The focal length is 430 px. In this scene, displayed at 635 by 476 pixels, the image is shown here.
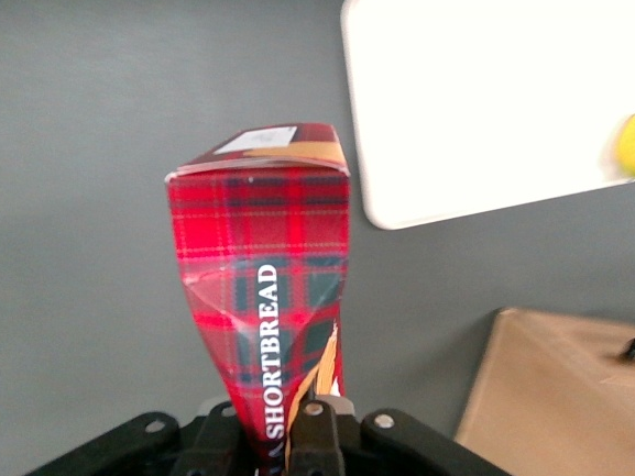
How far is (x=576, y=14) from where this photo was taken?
471 millimetres

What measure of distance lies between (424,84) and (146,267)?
0.373 metres

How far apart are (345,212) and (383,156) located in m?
0.408

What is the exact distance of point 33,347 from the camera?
492mm

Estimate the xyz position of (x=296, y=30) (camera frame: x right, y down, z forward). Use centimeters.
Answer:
(-2.1, -21.3, 43.2)

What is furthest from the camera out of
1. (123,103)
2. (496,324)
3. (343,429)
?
(496,324)

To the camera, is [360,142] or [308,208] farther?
[360,142]

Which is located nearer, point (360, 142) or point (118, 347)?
point (360, 142)

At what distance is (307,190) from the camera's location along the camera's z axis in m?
0.092

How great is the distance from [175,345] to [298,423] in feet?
1.478

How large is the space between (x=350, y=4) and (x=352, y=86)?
79 mm

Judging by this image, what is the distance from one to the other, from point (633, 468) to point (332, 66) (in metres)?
0.463

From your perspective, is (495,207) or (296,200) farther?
(495,207)

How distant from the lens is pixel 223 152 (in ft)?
0.337

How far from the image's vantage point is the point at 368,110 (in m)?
0.468

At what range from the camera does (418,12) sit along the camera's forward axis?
445 mm

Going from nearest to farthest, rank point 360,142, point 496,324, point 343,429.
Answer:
1. point 343,429
2. point 360,142
3. point 496,324

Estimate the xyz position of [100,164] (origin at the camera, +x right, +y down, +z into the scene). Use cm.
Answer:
(-22.8, -7.8, 44.2)

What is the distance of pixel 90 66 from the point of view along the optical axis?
16.26 inches

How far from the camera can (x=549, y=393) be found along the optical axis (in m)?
0.472

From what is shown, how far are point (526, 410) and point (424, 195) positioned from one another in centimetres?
27.9

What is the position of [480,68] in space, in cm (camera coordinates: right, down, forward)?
(18.1, -18.8, 47.3)

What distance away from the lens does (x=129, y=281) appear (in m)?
0.486
